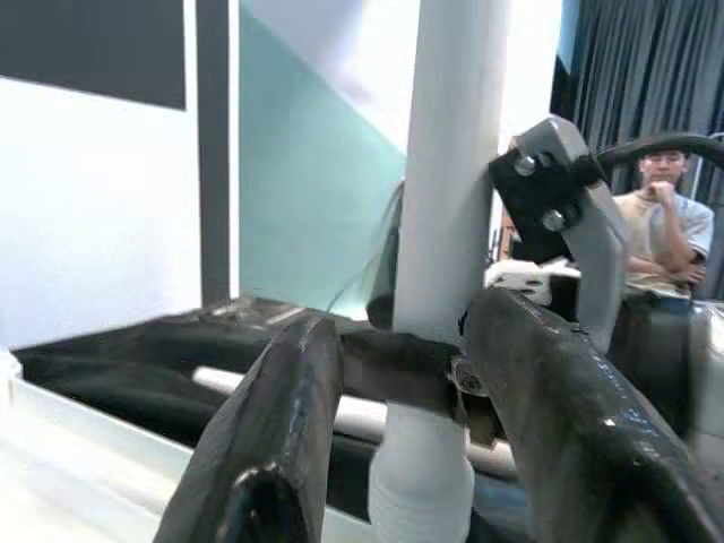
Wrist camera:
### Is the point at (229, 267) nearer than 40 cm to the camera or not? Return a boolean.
False

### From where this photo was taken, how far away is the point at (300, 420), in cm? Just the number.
6.3

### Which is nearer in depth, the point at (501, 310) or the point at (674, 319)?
point at (501, 310)

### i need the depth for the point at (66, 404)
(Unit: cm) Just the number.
32.8

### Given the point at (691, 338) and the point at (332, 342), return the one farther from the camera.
point at (691, 338)

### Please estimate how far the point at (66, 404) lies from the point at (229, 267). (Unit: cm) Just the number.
52.2

